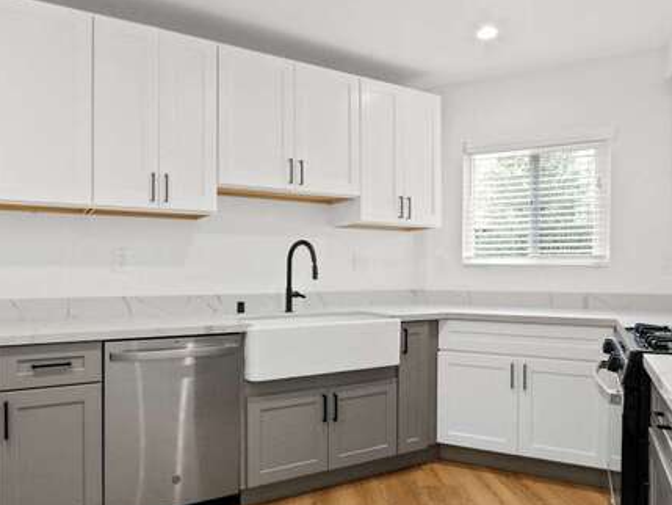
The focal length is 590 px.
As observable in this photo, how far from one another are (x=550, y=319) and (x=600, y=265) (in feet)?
2.75

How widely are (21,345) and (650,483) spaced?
2.24 m

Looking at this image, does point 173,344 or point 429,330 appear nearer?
point 173,344

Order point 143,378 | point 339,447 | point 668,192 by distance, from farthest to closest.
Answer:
point 668,192 > point 339,447 > point 143,378

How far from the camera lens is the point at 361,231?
4142 mm

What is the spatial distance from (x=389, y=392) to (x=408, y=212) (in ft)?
3.94

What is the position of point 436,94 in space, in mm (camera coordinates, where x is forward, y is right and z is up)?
(4298, 710, 1120)

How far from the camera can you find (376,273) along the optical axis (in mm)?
4212

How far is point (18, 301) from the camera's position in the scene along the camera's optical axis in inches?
109

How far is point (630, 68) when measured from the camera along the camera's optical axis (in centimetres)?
383

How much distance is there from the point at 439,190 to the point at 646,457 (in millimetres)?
2478

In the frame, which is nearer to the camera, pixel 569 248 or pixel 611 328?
pixel 611 328

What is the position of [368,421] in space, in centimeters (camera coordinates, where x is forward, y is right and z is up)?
(328, 18, -94)

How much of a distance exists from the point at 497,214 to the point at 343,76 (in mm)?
1491

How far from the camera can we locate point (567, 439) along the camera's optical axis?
3.24 metres

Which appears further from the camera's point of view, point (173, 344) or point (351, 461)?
point (351, 461)

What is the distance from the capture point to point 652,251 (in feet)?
12.3

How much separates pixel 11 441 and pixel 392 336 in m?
1.93

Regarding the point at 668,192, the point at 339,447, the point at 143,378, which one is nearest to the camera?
the point at 143,378

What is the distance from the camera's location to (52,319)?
9.29ft

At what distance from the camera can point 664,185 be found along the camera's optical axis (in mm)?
3729

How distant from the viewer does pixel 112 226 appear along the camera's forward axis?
3068mm

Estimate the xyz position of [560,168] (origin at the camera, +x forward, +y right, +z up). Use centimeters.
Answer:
(406, 149, 56)
